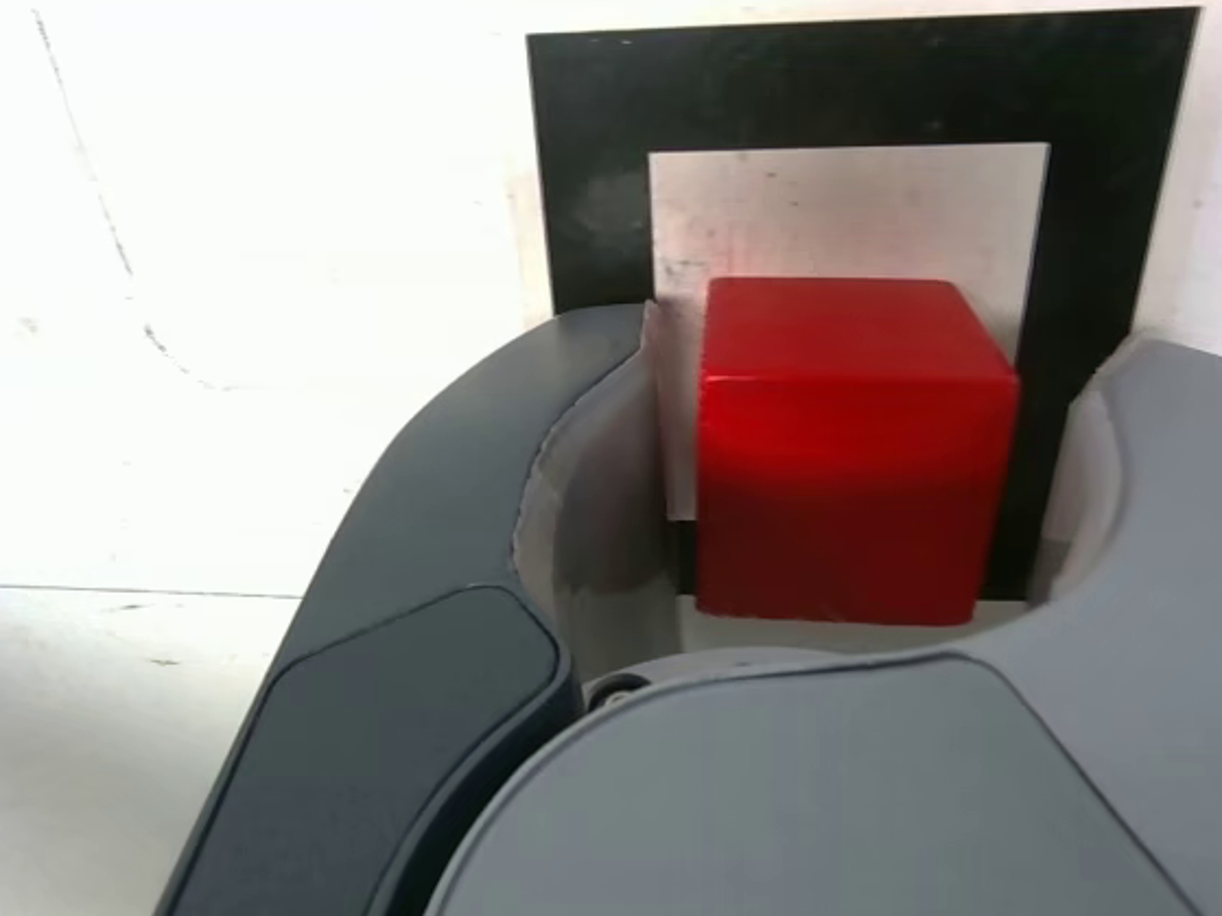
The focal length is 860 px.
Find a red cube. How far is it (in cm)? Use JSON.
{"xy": [860, 396], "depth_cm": 10.7}
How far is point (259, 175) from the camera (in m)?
0.143
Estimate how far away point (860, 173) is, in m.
0.133
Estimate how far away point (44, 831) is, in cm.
23.0
